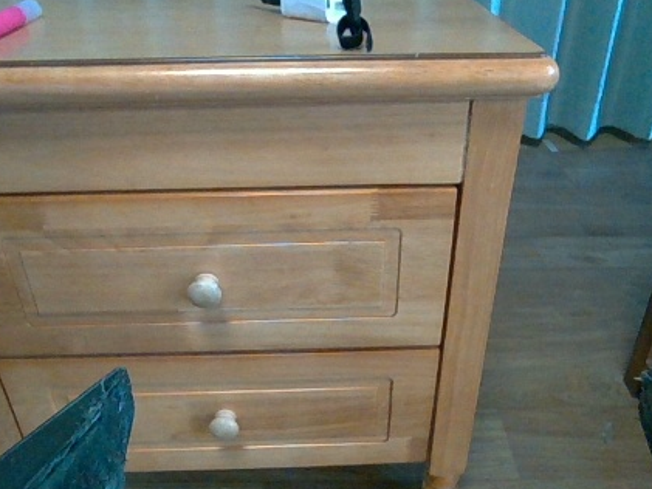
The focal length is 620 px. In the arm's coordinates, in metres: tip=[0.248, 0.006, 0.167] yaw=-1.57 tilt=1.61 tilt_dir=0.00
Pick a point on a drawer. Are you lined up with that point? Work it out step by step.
Drawer: pixel (107, 279)
Going straight down, the gripper lands: below the picture
Error right in the picture: about -0.177 m
Error up in the picture: about 0.321 m
Picture right, in the arm's axes = (cos(yaw), sin(yaw)) = (cos(-1.57), sin(-1.57)) = (0.001, -1.000)
Picture up, in the arm's axes = (-sin(yaw), cos(yaw)) = (1.000, 0.001)
Move = error right * picture right + error up * picture up = -0.177 * (0.001, -1.000) + 0.321 * (1.000, 0.001) = (0.321, 0.177) m
Goal = tip + move = (0.248, 0.006) + (0.321, 0.177) = (0.569, 0.183) m
Length of the move = sqrt(0.321^2 + 0.177^2) = 0.367 m
Lined up (within 0.02 m)? 0.367 >= 0.02, so no
